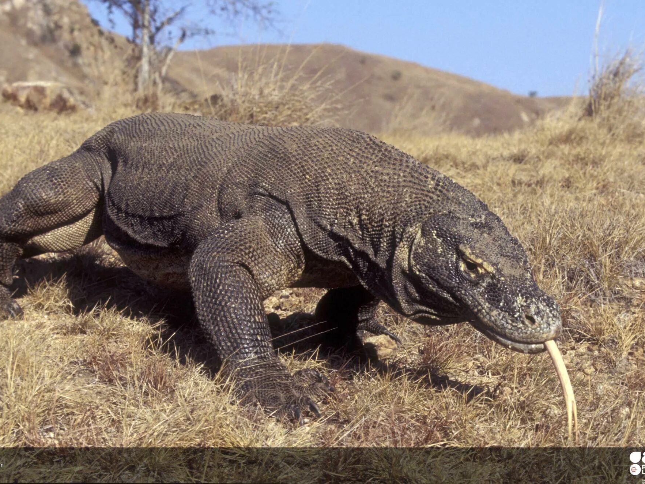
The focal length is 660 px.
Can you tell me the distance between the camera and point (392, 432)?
2.48m

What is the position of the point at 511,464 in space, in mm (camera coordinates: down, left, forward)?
(780, -662, 2301)

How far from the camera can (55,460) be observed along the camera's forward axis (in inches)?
82.4

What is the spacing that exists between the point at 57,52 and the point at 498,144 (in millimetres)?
25105

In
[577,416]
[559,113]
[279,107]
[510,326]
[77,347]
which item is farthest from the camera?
[559,113]

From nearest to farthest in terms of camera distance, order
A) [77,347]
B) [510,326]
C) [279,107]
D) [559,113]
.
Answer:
[510,326]
[77,347]
[279,107]
[559,113]

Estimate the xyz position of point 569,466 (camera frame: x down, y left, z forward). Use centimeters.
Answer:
(79, -87, 232)

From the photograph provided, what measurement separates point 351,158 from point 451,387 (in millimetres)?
1134

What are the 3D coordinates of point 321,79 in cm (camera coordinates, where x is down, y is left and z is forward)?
(-184, 1, 744)

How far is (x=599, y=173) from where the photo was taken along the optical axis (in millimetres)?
5979

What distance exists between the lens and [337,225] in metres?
2.70

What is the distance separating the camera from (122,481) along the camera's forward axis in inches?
78.9

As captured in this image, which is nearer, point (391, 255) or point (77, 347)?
point (391, 255)

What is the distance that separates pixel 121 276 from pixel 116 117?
4473 mm

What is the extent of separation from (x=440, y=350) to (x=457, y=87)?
59316mm

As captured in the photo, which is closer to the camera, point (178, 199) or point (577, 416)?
point (577, 416)

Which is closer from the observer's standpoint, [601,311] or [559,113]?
[601,311]

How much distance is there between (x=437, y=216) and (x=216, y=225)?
100cm

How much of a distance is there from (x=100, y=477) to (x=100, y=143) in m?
2.25

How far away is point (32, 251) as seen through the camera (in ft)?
12.9

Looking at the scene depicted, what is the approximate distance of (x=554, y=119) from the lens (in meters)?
8.31

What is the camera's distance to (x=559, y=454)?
2380 millimetres

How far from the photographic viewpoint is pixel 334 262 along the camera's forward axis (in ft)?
9.07
